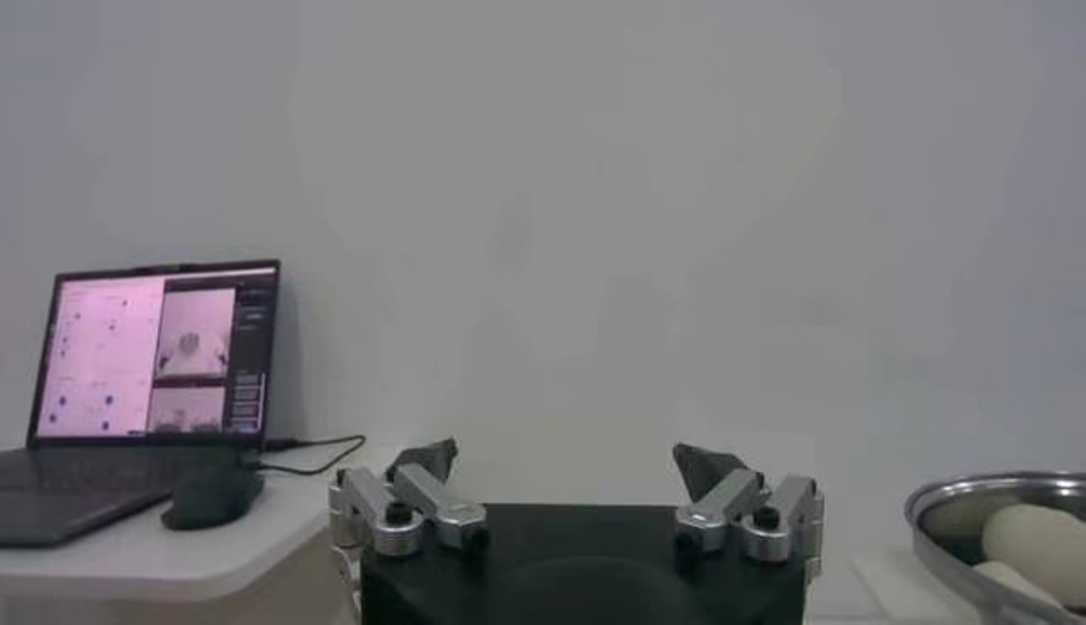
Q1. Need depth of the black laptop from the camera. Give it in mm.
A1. 735 mm

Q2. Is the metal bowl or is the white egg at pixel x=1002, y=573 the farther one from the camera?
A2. the metal bowl

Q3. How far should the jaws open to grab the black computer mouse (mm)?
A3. 45 mm

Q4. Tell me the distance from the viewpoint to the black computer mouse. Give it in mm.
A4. 485 mm

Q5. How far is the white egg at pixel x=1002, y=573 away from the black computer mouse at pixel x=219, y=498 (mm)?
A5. 602 mm

